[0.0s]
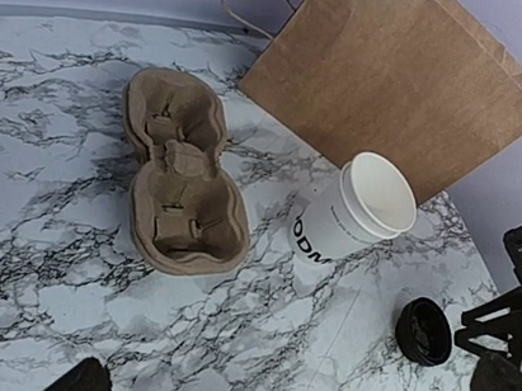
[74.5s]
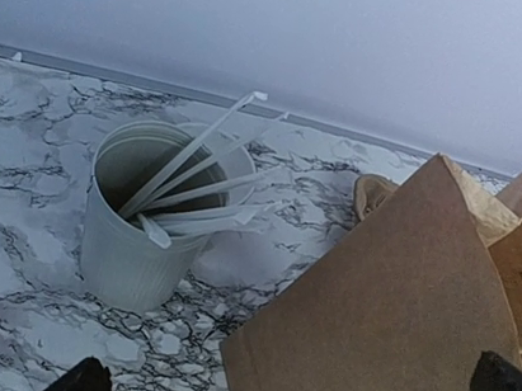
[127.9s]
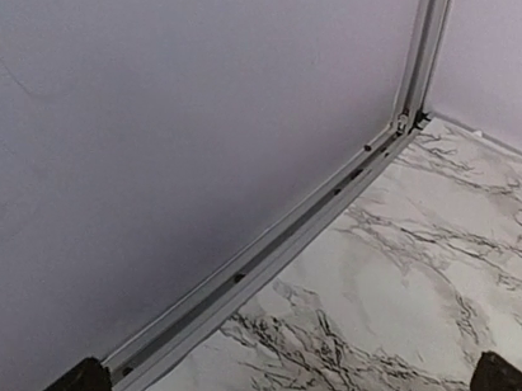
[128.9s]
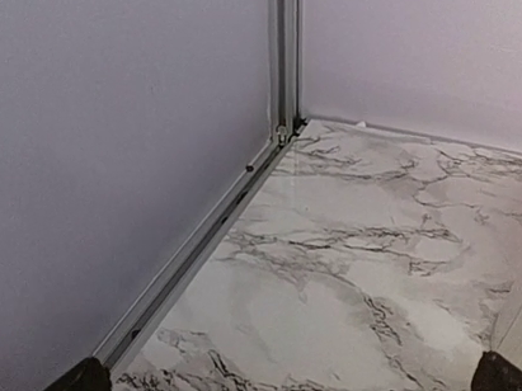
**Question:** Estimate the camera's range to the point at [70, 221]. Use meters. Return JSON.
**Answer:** {"value_m": 0.252}

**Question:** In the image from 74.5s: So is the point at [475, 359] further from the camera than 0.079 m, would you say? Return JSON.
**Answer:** {"value": true}

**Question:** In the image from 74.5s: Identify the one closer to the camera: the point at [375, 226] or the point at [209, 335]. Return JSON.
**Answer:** {"value": "point at [375, 226]"}

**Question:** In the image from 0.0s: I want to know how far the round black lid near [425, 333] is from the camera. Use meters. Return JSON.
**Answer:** {"value_m": 0.507}

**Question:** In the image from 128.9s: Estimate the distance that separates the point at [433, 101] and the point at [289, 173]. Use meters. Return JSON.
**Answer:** {"value_m": 0.205}

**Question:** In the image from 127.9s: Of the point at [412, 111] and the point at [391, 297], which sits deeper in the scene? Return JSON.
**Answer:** {"value": "point at [412, 111]"}

